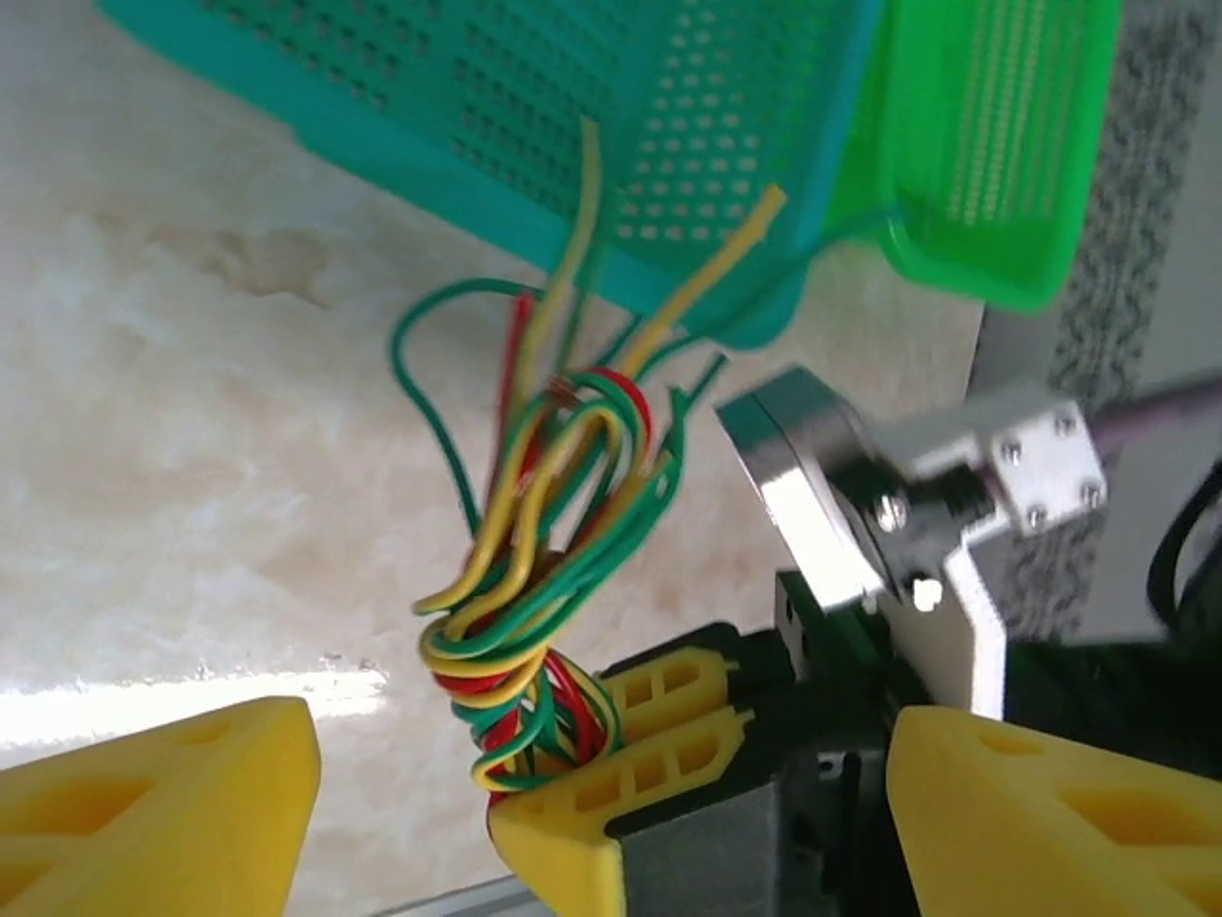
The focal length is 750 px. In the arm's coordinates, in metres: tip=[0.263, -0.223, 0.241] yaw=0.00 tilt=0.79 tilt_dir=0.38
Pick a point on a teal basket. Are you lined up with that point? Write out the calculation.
Teal basket: pixel (451, 104)
Where the gripper would land if it went straight down: (158, 472)
Error right in the image: about 0.117 m
Error up in the image: about 0.138 m
Image right, in the arm's axes = (cos(yaw), sin(yaw)) = (cos(0.00), sin(0.00)) = (1.000, 0.000)
Image up, in the arm's axes = (-sin(yaw), cos(yaw)) = (0.000, 1.000)
Move = error right * image right + error up * image up = 0.117 * (1.000, 0.000) + 0.138 * (0.000, 1.000) = (0.117, 0.138) m
Target = tip + move = (0.263, -0.223) + (0.117, 0.138) = (0.380, -0.085) m
Distance to move = sqrt(0.117^2 + 0.138^2) = 0.181 m
Lined up (within 0.02 m)? 0.181 >= 0.02, so no
